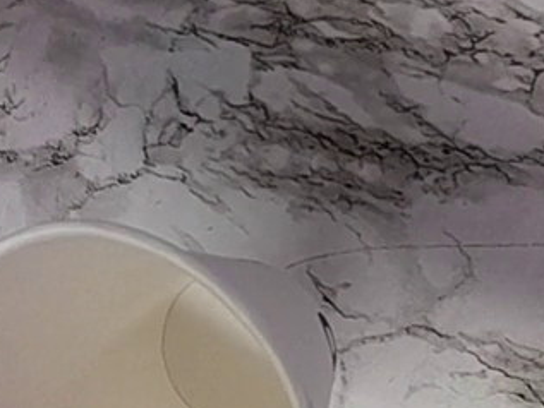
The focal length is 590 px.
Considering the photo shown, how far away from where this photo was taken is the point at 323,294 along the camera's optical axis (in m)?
0.250

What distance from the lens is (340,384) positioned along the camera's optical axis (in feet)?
0.799

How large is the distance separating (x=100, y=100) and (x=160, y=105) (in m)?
0.034

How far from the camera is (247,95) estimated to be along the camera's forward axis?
0.269 meters

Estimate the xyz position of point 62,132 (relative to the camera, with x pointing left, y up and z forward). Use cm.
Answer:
(10.7, 3.5, 28.9)

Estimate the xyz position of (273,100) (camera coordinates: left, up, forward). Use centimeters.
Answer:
(-0.1, 4.7, 26.6)

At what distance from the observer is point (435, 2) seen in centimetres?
25.5

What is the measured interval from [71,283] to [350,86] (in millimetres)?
166

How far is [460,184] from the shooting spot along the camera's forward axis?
9.57 inches

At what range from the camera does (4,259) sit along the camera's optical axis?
0.355 ft

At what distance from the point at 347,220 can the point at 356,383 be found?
70 mm

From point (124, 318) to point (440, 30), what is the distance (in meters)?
0.184

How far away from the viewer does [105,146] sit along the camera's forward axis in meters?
0.282

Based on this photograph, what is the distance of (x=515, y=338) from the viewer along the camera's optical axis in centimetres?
23.0

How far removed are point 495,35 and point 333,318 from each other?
145 mm

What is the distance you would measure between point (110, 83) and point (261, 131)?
0.275 ft

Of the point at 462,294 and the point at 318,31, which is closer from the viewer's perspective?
the point at 462,294

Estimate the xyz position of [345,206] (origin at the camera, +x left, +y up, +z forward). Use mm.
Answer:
(-32, -1, 253)

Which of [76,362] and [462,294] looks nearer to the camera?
[76,362]

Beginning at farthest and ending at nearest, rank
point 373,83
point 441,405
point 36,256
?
1. point 373,83
2. point 441,405
3. point 36,256

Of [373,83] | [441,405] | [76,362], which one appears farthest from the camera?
[373,83]

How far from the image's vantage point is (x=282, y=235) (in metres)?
0.257

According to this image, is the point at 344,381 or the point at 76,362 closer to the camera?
the point at 76,362
